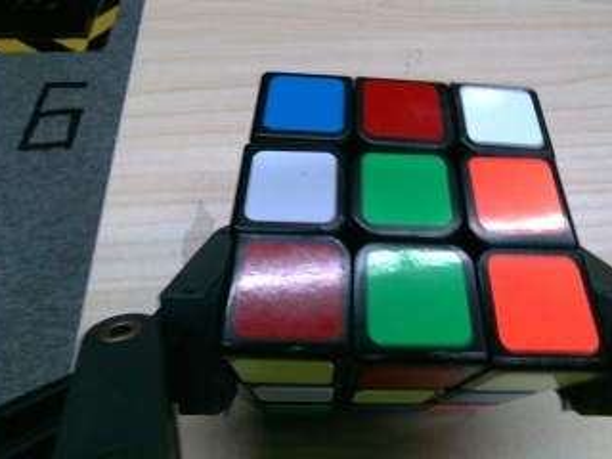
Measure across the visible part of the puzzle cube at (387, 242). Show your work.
Actual span ≈ 4.8 cm
Edge pixels: (238, 242), (576, 242)
Span in the image = 576 - 238 = 338 px
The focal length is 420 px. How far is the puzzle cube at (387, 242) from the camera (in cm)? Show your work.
Depth = focal length · actual span / span in the image = 420 · 4.8 / 338 = 6.0 cm
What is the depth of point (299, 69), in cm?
16.5
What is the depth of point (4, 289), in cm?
75.6
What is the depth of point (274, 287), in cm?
5.5
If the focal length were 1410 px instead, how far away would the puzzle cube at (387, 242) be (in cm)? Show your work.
Depth = focal length · actual span / span in the image = 1410 · 4.8 / 338 = 20.0 cm
